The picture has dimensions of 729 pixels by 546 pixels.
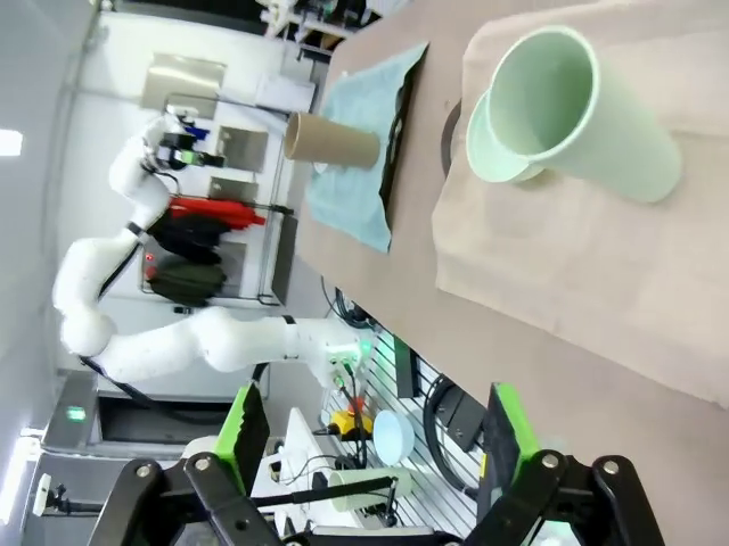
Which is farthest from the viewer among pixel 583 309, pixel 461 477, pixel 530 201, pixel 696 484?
pixel 461 477

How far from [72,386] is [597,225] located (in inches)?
177.52

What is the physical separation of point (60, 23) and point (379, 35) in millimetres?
3630

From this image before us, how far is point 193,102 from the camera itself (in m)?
3.575

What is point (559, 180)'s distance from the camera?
14.52 inches

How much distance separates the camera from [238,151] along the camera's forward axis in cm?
388.9

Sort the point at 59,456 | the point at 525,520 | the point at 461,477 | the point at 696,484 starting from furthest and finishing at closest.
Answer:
the point at 59,456
the point at 461,477
the point at 696,484
the point at 525,520

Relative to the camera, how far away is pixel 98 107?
10.450ft

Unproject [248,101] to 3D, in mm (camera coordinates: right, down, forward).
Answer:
(-1228, -1852, 3816)

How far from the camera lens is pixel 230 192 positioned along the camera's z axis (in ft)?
13.003

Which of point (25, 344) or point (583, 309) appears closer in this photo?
point (583, 309)

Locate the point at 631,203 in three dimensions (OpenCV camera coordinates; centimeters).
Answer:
(22.4, -6.9, 30.0)

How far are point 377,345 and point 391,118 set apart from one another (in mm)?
521

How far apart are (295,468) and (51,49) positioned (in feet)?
12.495

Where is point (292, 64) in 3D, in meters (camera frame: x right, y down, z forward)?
(-0.820, -2.328, 3.916)

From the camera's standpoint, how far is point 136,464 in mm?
86

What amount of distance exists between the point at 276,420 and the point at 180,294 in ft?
5.419

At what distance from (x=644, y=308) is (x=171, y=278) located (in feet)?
13.104

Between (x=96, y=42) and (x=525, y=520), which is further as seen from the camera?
(x=96, y=42)

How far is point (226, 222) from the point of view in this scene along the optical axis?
3.825 m

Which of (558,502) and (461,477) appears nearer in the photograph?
(558,502)

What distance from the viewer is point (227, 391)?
4.336m

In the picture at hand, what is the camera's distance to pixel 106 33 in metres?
3.004
